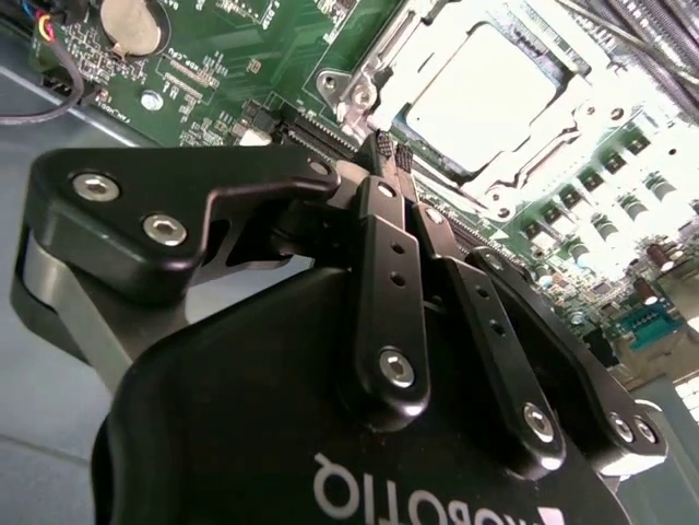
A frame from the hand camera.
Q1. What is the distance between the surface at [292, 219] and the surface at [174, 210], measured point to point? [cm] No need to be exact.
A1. 4 centimetres

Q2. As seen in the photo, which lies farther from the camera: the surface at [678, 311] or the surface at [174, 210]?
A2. the surface at [678, 311]

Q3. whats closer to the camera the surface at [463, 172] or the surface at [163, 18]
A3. the surface at [163, 18]

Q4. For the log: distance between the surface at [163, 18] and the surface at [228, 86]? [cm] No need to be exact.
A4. 3 centimetres

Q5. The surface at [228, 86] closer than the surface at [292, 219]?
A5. no

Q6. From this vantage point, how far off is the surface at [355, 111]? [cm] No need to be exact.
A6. 16 centimetres

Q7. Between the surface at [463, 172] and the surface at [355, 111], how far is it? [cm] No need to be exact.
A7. 5 centimetres

